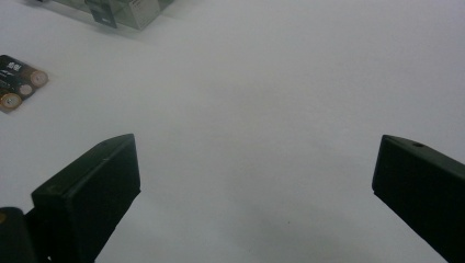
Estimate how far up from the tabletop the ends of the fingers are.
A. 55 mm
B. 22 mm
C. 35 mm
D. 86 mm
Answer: A
